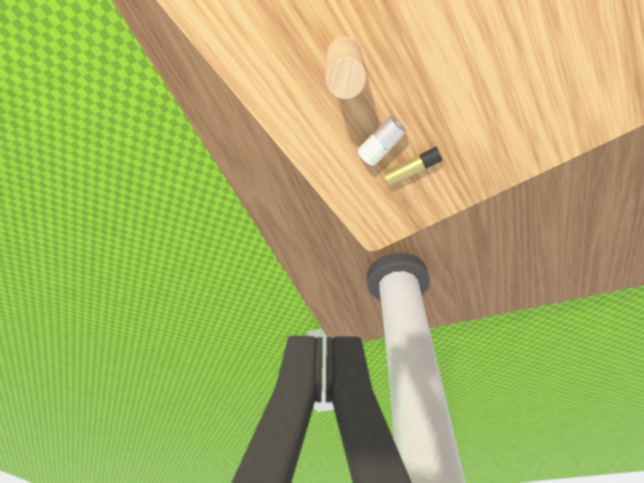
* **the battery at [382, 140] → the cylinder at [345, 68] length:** 0.104 metres.
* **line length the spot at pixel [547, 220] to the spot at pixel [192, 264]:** 1.592 metres.
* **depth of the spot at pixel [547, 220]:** 0.495 metres.
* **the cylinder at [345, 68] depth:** 0.310 metres.
